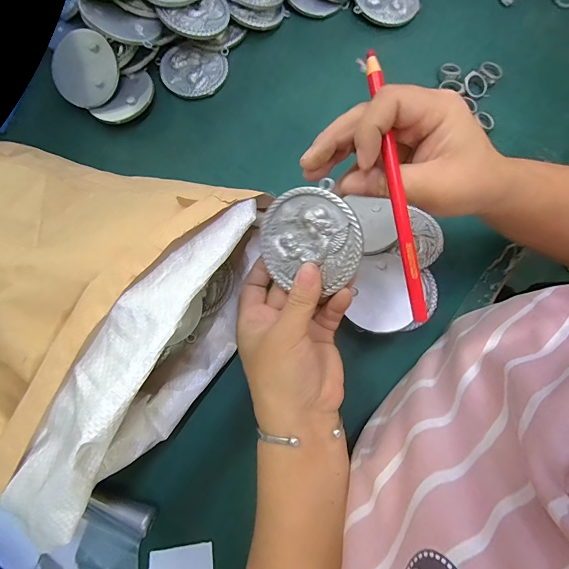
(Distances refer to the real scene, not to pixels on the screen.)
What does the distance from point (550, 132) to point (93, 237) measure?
456 millimetres

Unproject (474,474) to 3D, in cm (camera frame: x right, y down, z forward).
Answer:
(9.7, 9.7, 17.5)

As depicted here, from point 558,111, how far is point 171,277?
0.439 meters

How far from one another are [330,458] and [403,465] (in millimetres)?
44

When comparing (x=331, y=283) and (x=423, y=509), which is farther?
(x=331, y=283)

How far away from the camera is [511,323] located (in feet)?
0.731

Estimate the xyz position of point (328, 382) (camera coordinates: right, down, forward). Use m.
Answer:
(0.029, 0.064, 0.224)

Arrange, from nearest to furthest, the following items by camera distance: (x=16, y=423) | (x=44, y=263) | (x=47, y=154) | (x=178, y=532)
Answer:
(x=16, y=423) < (x=44, y=263) < (x=178, y=532) < (x=47, y=154)

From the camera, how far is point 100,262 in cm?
21.9

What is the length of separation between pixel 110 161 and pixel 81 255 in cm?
18.6

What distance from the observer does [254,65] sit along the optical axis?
15.54 inches

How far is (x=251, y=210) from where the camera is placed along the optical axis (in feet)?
0.837

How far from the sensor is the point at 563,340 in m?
0.195

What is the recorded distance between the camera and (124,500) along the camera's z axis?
28.7 cm

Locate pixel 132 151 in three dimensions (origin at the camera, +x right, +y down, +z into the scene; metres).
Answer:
(-0.165, -0.144, 0.370)

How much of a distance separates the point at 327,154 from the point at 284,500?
21.8 centimetres

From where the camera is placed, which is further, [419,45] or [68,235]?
[419,45]

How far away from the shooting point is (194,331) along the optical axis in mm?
318

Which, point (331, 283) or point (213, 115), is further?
point (213, 115)

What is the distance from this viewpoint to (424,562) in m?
0.149

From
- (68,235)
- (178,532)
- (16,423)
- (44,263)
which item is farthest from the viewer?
(178,532)

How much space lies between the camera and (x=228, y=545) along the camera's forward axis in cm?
29.5

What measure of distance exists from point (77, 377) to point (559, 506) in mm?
237
